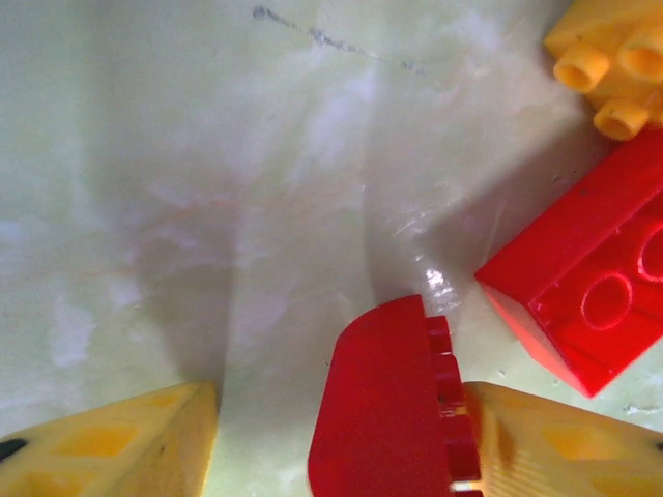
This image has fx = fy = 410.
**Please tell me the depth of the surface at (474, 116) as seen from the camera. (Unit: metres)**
0.091

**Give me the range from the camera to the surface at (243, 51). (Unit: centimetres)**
7.8

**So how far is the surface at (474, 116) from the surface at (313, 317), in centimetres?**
5.9

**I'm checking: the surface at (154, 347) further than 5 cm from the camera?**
yes

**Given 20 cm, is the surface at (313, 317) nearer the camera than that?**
yes

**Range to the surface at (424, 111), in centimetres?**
8.9

